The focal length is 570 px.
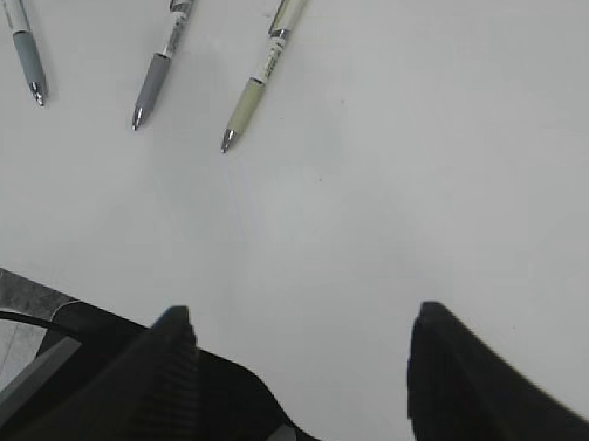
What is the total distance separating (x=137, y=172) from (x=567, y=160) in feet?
0.948

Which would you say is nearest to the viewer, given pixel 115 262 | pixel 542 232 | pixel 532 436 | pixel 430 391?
pixel 532 436

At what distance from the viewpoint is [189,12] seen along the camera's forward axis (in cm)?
40.6

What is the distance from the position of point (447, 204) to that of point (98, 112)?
0.826 ft

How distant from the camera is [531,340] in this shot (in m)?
0.366

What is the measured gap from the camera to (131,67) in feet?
1.347

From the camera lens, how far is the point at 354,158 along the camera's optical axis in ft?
1.273

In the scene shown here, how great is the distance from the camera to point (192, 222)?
0.399 metres

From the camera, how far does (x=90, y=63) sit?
414 mm

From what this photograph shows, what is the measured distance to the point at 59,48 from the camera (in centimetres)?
41.8

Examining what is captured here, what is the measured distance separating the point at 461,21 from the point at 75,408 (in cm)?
37.3

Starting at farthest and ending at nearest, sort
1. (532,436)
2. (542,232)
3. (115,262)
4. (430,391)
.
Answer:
(115,262) > (542,232) > (430,391) > (532,436)

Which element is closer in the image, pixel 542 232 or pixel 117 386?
pixel 117 386

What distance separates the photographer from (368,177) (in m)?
0.386

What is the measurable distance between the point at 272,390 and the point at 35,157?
234mm

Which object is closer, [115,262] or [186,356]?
[186,356]

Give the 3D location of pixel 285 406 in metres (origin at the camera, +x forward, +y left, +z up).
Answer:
(0.385, 0.006, -0.122)

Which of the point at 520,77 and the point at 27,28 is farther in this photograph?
the point at 27,28

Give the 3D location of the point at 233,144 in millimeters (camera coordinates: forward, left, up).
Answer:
(398, 42, 53)

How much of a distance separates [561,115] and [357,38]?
14.4 cm

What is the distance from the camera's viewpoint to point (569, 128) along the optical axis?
1.220 ft

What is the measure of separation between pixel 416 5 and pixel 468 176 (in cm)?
12.4

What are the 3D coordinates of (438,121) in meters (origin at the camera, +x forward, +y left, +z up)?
(0.383, -0.097, 0.067)
